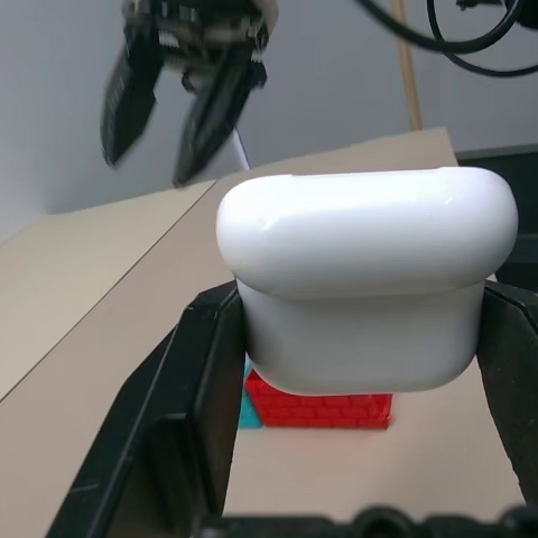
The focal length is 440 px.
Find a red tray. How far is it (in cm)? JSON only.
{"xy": [322, 406], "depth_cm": 22.5}
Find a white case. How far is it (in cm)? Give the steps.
Position in the image: (367, 286)
Edges: (238, 289), (488, 276)
Size in the image = sqrt((488 - 238)^2 + (289 - 276)^2) = 250 px
True size ≈ 4.5 cm
Depth = focal length * true size / size in the image = 440 * 4.5 / 250 = 7.9 cm
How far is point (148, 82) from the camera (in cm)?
22.0
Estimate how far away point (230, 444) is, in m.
0.077
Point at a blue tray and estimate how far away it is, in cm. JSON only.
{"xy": [251, 410], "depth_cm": 23.9}
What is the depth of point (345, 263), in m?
0.072
